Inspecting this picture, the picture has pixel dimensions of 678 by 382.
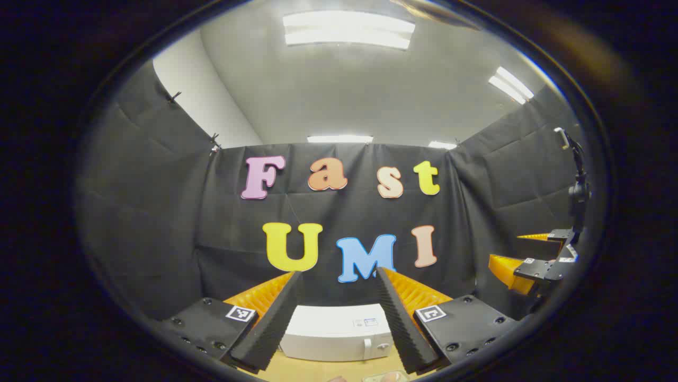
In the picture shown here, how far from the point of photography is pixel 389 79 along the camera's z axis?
179.3 centimetres

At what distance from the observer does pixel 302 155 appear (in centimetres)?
121.4

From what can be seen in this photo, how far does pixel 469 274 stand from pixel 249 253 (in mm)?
1529

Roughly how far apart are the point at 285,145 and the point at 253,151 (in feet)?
0.88

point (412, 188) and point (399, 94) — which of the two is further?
point (399, 94)

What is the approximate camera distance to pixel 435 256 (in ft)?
3.19

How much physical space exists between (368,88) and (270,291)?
9.169ft

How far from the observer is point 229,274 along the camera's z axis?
2.575 ft

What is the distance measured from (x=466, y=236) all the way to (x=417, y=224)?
1.384ft

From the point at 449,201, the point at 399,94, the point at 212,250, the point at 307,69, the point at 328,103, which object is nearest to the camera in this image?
the point at 212,250

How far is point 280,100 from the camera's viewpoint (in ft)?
7.81

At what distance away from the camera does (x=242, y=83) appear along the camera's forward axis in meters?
1.86

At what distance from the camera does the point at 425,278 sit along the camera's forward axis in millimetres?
919

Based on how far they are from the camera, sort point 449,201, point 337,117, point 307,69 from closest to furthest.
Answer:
point 449,201, point 307,69, point 337,117

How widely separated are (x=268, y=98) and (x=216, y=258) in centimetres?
284.6

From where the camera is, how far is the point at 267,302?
0.09 meters

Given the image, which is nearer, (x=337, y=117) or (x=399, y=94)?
(x=399, y=94)

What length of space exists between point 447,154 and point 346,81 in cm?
187.5

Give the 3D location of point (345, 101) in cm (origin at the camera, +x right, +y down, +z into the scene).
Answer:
(10.4, -175.3, 243.1)

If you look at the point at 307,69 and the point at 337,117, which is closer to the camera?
the point at 307,69

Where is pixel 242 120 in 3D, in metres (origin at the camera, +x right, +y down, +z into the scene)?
(-1.883, -1.617, 2.593)

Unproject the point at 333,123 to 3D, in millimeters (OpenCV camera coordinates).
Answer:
(-106, -1556, 3038)

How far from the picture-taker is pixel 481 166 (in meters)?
0.81
